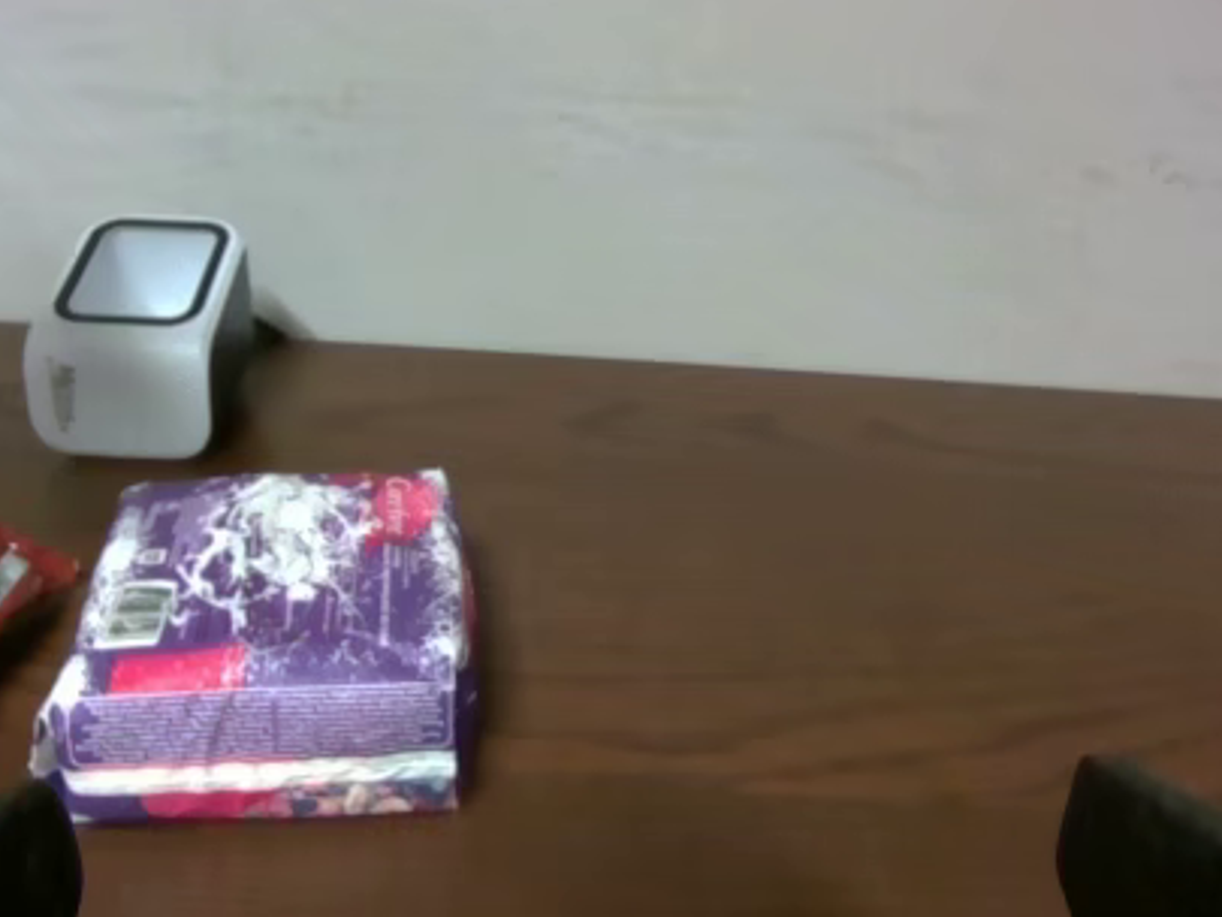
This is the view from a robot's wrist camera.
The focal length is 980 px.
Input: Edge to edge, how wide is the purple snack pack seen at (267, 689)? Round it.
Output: 11 centimetres
